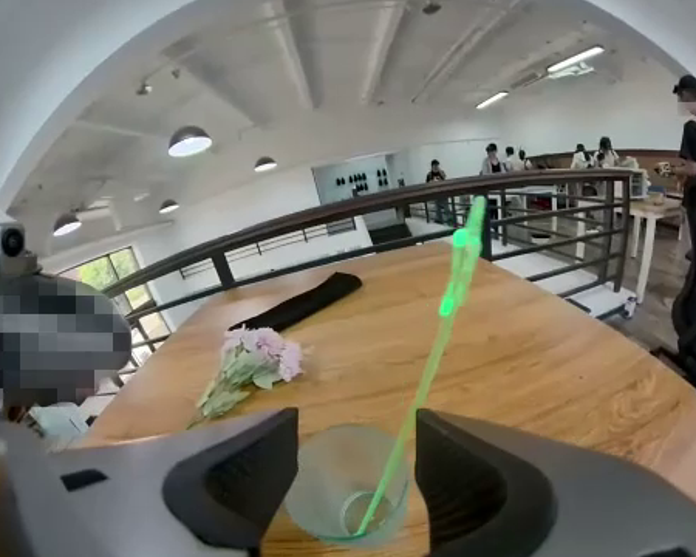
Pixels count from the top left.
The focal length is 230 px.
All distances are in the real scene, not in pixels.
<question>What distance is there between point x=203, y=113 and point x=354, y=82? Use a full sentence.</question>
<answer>A straight line from point x=203, y=113 to point x=354, y=82 would be 308 centimetres long.</answer>
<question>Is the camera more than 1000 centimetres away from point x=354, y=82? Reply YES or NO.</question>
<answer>NO</answer>
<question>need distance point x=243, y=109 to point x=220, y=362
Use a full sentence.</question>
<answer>Measured point to point, point x=243, y=109 and point x=220, y=362 are 544 centimetres apart.</answer>
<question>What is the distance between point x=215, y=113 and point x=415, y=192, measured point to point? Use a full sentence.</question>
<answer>In the real scene, point x=215, y=113 and point x=415, y=192 are separated by 499 centimetres, point to point.</answer>
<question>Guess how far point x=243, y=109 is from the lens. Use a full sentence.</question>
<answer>Looking through the camera, point x=243, y=109 is about 404 centimetres away.</answer>
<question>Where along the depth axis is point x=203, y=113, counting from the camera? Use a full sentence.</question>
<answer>The depth of point x=203, y=113 is 364 centimetres.</answer>
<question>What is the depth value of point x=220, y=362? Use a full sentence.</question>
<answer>The distance between the lens and point x=220, y=362 is 44 centimetres.</answer>
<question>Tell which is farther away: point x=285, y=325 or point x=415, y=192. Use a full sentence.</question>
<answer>Of point x=285, y=325 and point x=415, y=192, the one farther from the camera is point x=415, y=192.</answer>
